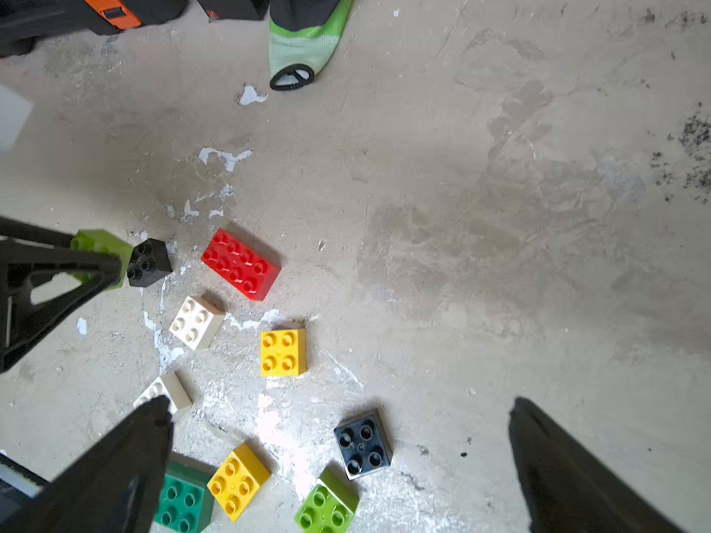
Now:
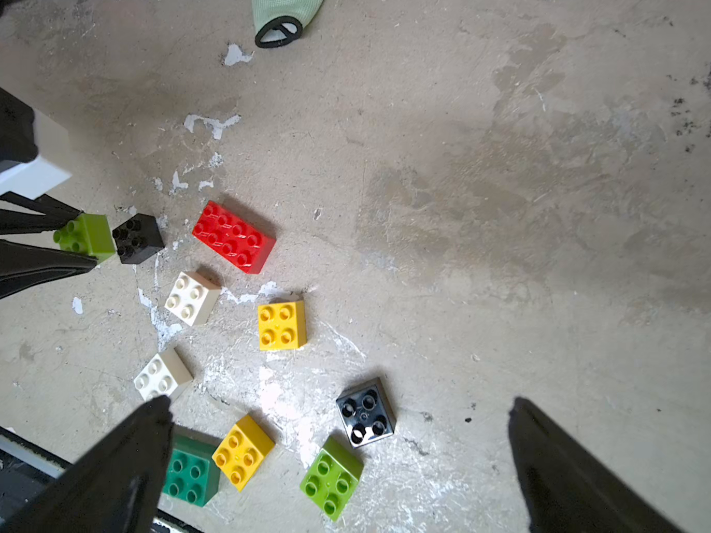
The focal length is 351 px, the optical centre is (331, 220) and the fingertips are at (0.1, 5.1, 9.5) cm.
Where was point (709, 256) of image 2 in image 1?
[691, 299]
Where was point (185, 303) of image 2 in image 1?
[190, 327]
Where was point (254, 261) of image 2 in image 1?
[259, 288]
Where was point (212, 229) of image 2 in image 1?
[220, 255]
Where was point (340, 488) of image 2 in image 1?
[335, 521]
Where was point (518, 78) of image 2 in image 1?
[511, 128]
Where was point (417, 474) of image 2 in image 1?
[412, 510]
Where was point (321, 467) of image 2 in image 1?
[316, 498]
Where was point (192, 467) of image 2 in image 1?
[186, 495]
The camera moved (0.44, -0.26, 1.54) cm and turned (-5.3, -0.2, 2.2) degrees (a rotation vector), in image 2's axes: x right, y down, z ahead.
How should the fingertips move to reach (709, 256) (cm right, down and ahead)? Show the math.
Match in image 1: (691, 299)
Lens distortion: small
With the camera's turn undone = (691, 299) rotated by (5.3, 0.2, -2.2) degrees = (690, 252)
Shift in x = 690 - 709 = -19 px
Pixels from centre = 690 - 331 = 359 px
Depth = (focal length · move right - pixels from centre · move ahead) / shift = (351 · 0.44 - 359 · 1.54) / (-19) = (154.44 - 552.86) / (-19) = -398.42 / (-19) = 21.0 cm
Right of the camera ≈ 22.7 cm
Down from the camera ≈ 2.0 cm
Offset = (right, down, depth) - fingertips = (22.7, 2.0, 21.0) - (0.1, 5.1, 9.5) = (22.6, -3.1, 11.5) cm
Would the fingertips close on that exact spot? no
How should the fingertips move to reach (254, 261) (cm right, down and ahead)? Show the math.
Match in image 1: (259, 288)
Lens distortion: small
With the camera's turn undone = (259, 288) rotated by (5.3, 0.2, -2.2) degrees = (263, 257)
Shift in x = 263 - 254 = 9 px, too small to triangulate
Depth ≈ 28.0 cm
Right of the camera ≈ -6.2 cm
Down from the camera ≈ 3.0 cm
Offset = (right, down, depth) - fingertips = (-6.2, 3.0, 28.0) - (0.1, 5.1, 9.5) = (-6.3, -2.1, 18.5) cm
Would the fingertips close on that exact spot? no
